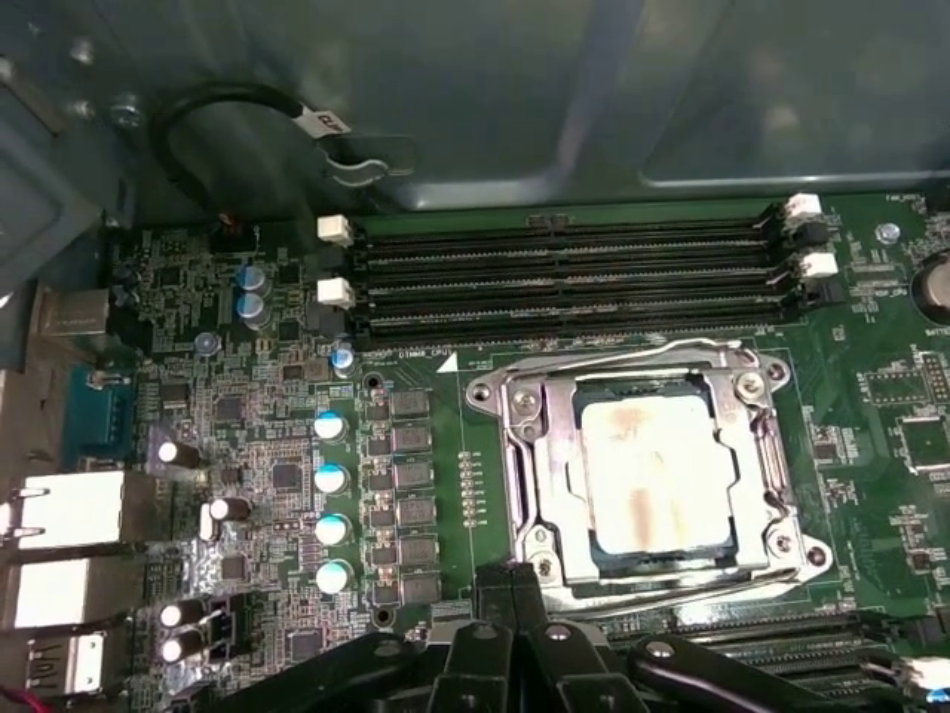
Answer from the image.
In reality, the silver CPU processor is 3 in wide.
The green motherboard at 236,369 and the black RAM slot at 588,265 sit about 4 in from each other.
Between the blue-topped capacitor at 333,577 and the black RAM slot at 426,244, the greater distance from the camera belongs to the black RAM slot.
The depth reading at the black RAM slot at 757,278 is 7 in.
